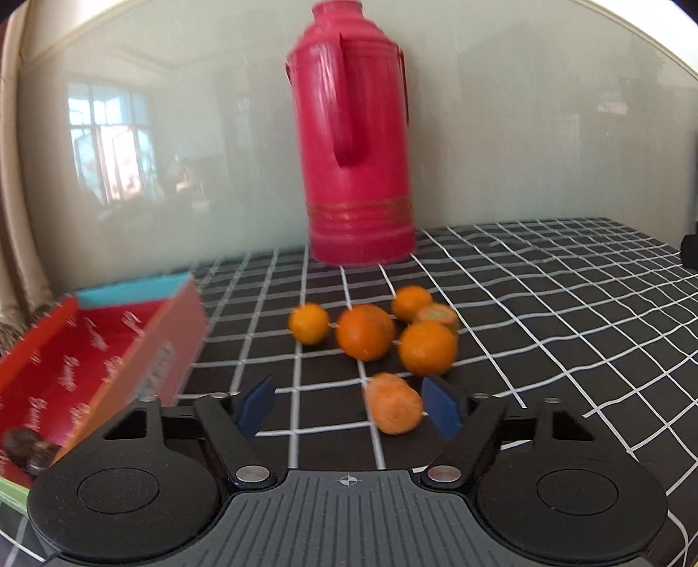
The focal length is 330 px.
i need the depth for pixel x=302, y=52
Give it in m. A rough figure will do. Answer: 0.29 meters
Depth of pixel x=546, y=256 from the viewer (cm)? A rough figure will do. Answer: 37 centimeters
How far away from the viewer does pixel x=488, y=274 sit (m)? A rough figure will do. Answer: 0.34 meters
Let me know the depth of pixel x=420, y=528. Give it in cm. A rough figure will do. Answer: 5 centimeters
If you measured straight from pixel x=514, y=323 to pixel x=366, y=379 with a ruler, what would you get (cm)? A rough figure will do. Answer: 13 centimeters
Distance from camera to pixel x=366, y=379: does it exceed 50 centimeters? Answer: no
